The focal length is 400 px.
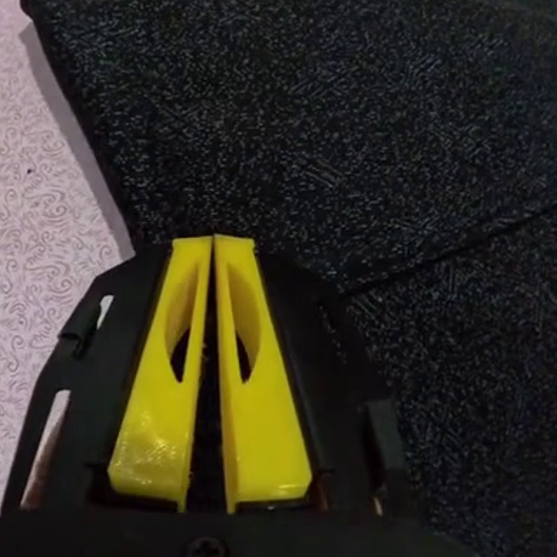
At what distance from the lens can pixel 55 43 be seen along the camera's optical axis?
183mm

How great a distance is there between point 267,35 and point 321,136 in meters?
0.079

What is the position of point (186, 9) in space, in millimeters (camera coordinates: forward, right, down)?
(213, -51, -168)

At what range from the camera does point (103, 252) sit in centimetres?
20.1

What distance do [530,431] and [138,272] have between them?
247mm

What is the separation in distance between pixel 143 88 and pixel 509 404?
277 millimetres

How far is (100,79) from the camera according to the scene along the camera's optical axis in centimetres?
18.9

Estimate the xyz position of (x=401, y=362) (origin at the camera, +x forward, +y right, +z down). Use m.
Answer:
(0.206, 0.065, 0.044)

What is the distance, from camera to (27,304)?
0.188 metres

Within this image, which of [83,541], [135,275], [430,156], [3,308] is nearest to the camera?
[83,541]

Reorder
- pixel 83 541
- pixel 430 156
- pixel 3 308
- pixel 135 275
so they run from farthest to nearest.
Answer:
1. pixel 430 156
2. pixel 3 308
3. pixel 135 275
4. pixel 83 541

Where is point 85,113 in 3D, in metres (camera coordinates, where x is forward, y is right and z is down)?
(0.189, -0.102, -0.089)

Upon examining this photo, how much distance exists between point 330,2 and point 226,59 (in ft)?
0.329

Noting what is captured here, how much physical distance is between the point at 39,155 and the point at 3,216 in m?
0.043

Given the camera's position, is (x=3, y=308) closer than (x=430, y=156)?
Yes

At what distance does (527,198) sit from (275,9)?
0.211m

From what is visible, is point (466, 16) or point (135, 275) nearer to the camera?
point (135, 275)

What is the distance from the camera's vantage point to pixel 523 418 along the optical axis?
8.63 inches

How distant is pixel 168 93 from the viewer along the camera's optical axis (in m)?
0.201

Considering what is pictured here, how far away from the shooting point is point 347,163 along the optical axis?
0.219 meters

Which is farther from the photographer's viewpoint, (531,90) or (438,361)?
(531,90)

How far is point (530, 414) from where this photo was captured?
0.221m

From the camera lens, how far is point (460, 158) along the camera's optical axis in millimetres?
241
